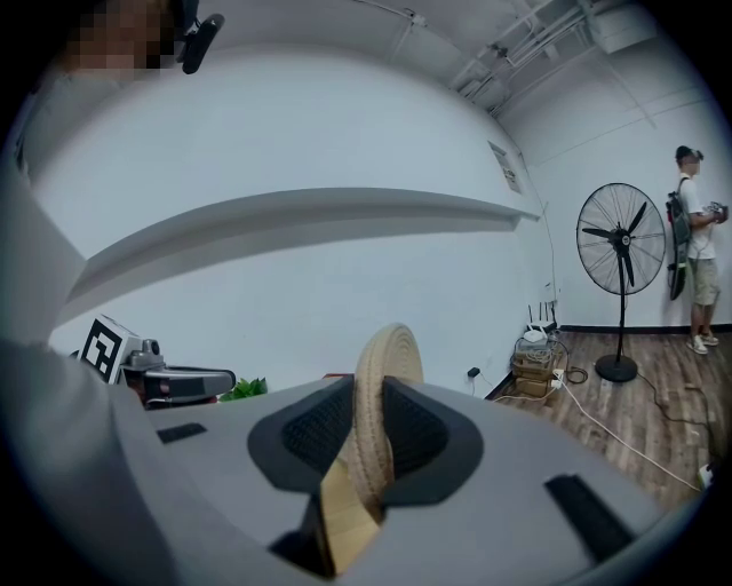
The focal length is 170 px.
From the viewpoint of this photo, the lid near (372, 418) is 10 centimeters away.
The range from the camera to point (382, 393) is 11 centimeters.
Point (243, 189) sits 46 centimeters from the camera.
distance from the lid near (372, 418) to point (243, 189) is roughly 70 centimeters
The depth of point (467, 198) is 89 centimeters.
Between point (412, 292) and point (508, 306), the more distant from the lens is point (508, 306).
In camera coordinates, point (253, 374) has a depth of 58 centimeters.
